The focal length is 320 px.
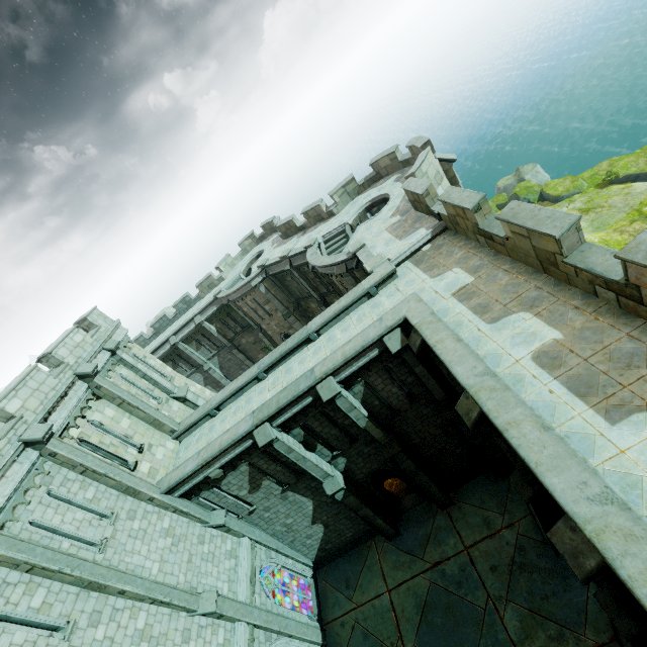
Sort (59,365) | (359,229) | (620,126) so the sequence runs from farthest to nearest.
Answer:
(620,126), (359,229), (59,365)

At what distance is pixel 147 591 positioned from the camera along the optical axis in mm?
10961

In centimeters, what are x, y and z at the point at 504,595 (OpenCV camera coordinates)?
(714, 1072, 1273)

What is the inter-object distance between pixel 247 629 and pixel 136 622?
4.46 meters

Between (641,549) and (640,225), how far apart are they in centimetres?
2160

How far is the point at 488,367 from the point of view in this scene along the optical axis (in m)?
7.84

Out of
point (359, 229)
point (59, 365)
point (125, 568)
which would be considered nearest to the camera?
point (125, 568)

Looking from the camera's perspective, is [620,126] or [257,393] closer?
[257,393]

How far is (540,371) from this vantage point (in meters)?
7.62

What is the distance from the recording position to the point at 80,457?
39.0ft

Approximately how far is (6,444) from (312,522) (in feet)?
43.1

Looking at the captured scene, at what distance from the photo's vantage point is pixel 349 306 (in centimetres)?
1453

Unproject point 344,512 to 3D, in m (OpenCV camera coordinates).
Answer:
(1.06, 9.65, 16.56)

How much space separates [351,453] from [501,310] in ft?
30.1

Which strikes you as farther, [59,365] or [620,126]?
[620,126]

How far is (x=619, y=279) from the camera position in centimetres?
682

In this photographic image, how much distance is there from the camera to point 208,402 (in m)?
16.4

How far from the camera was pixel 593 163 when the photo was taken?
45.6m

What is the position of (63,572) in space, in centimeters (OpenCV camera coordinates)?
(-767, 734, 953)

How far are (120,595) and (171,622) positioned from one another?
2.10 m

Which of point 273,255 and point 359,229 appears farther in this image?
point 273,255

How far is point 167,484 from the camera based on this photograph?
13.6 m

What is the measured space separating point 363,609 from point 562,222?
18210 mm
